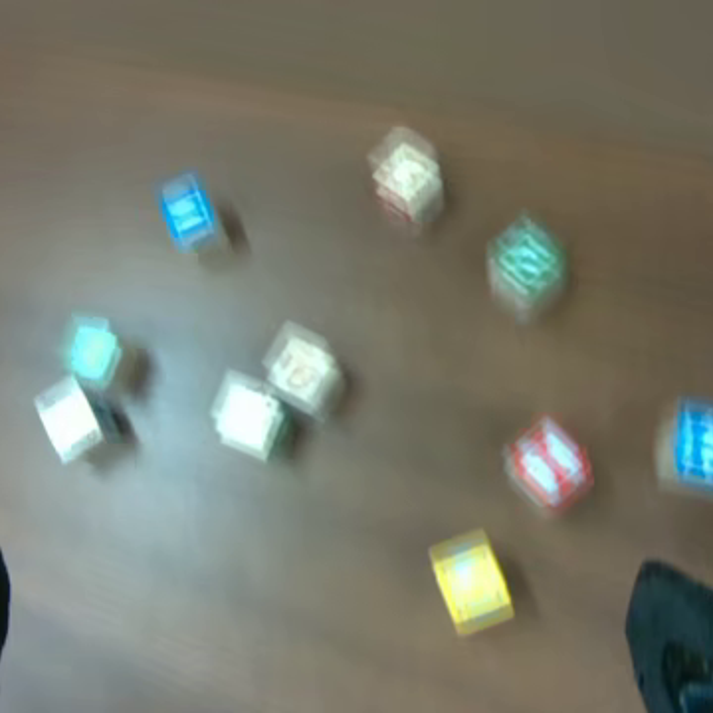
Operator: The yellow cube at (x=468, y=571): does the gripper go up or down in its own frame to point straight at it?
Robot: The gripper should go down.
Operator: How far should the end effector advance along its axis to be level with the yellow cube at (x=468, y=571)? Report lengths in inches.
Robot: Looks like 7 in.
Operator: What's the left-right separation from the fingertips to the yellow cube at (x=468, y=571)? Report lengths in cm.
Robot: Close to 7 cm right.
